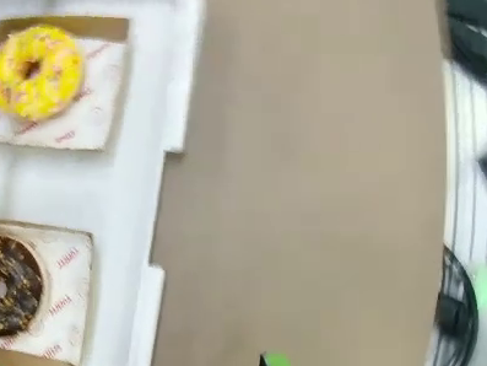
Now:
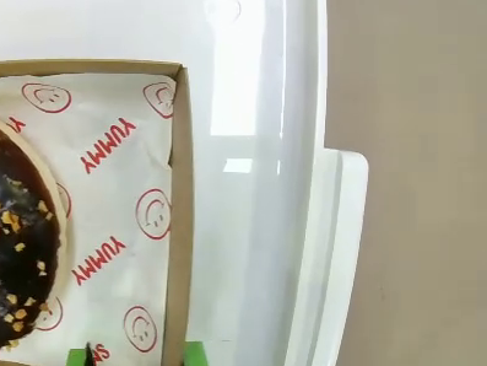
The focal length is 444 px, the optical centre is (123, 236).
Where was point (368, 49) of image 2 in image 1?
[182, 222]
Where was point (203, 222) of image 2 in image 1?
[102, 293]
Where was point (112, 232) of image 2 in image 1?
[66, 293]
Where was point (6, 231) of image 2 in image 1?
[24, 286]
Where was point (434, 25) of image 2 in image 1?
[219, 207]
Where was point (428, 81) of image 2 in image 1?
[212, 235]
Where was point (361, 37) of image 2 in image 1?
[179, 216]
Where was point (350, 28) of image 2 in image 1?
[174, 213]
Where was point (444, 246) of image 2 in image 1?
[219, 311]
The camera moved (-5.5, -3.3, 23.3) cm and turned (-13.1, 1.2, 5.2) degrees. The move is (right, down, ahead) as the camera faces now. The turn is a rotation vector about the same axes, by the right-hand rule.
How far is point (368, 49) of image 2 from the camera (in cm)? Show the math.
Same point in image 1: (182, 222)
Lens distortion: too large to triangulate
Estimated depth ≈ 14.1 cm
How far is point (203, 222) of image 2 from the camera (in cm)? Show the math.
Same point in image 1: (102, 293)
Lens distortion: small
With the camera's turn undone = (102, 293) rotated by (13.1, -1.2, -5.2) degrees = (93, 193)
Shift in x = 93 - 203 = -110 px
Pixels from centre = 93 - 123 = -30 px
Depth = (focal length · move right - pixels from centre · move ahead) / shift = (444 · (-5.5) - (-30) · 23.3) / (-110) = (-2442 - (-699)) / (-110) = -1743 / (-110) = 15.8 cm
